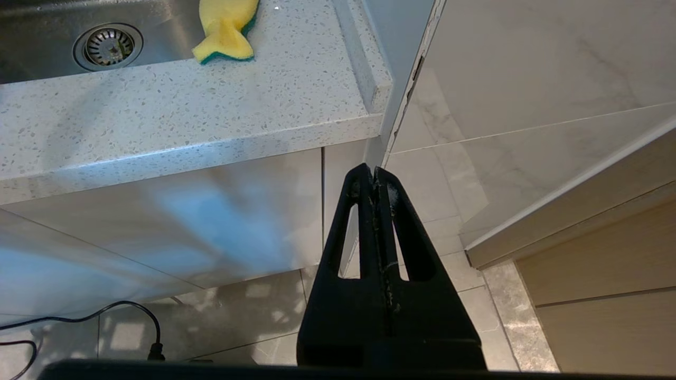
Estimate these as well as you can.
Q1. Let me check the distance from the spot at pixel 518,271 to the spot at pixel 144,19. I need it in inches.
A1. Straight line: 43.5 in.

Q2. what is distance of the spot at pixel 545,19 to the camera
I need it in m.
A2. Roughly 0.211 m.

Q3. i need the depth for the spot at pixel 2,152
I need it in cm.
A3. I'd say 27.7 cm.

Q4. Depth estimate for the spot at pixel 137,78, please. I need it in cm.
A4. Depth: 31.0 cm.

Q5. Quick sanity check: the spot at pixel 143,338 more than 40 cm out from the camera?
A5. Yes

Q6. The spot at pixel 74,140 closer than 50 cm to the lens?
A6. Yes

